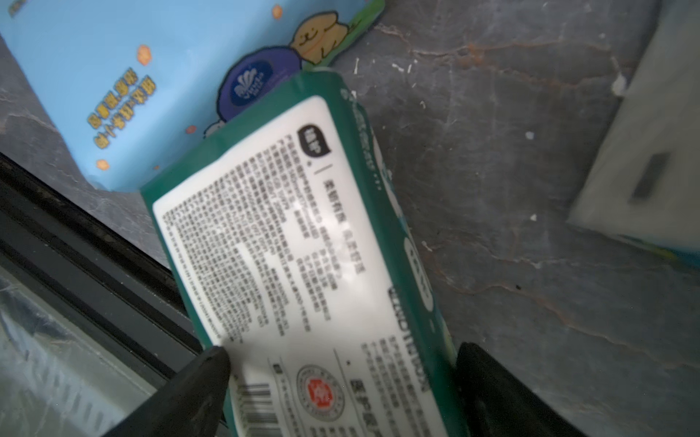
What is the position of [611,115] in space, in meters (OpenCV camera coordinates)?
(0.117, -0.041, 0.106)

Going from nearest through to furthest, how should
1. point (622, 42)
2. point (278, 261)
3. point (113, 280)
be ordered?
point (278, 261)
point (622, 42)
point (113, 280)

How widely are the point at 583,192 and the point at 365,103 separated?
105 mm

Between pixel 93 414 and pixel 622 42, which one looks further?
pixel 93 414

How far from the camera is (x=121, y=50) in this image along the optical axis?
85mm

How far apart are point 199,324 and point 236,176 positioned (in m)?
0.05

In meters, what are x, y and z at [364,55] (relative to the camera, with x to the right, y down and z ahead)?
(0.011, -0.077, 0.125)

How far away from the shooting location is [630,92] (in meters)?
0.10

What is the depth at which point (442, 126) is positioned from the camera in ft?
0.39

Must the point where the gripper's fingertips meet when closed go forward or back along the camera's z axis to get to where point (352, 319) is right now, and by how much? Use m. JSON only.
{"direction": "back", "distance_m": 0.024}

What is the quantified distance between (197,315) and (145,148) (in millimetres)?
62

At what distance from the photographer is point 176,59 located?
83 mm

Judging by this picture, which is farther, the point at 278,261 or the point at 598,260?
the point at 598,260

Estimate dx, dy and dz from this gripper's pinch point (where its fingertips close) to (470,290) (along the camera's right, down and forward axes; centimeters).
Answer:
(6.4, -1.6, 2.9)

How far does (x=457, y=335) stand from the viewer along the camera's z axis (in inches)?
4.99

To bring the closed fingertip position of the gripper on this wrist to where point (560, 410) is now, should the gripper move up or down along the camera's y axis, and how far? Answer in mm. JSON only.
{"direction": "down", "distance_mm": 37}

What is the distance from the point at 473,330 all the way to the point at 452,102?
0.351 ft

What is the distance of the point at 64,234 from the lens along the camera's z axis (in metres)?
0.17

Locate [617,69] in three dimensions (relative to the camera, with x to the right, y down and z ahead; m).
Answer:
(0.118, -0.059, 0.104)

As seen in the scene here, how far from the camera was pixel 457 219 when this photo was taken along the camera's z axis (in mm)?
122

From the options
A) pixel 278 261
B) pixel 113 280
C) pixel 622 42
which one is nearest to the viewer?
pixel 278 261

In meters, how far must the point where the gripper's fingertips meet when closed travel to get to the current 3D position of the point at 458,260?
0.07

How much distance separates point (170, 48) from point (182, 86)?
1.1cm

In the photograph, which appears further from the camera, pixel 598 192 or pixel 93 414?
pixel 93 414

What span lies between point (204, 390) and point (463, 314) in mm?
116

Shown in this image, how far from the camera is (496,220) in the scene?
0.12m

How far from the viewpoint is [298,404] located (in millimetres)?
81
